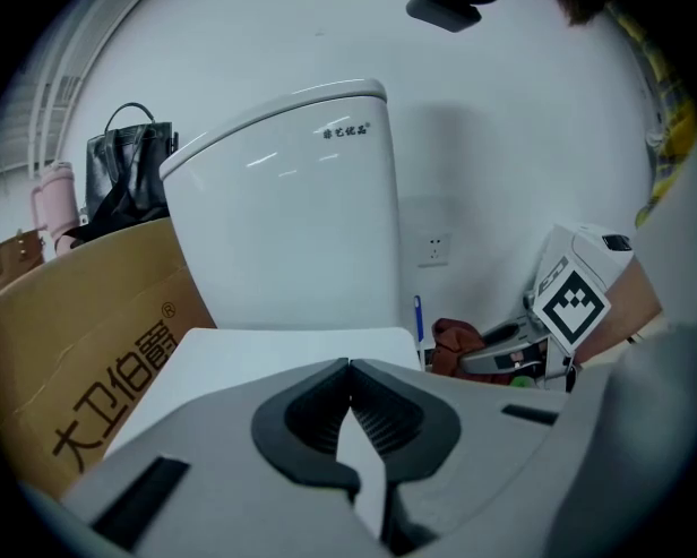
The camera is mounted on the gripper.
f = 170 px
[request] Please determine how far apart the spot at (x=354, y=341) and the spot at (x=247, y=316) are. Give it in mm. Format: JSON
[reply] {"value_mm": 189}
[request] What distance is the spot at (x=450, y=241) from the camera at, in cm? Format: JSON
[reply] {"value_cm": 39.0}
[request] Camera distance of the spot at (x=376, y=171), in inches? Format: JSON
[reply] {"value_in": 6.4}
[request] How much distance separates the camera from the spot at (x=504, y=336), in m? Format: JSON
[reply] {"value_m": 0.190}
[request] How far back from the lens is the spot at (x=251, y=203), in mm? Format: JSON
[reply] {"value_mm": 181}
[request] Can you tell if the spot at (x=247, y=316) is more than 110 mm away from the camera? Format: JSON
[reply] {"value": true}
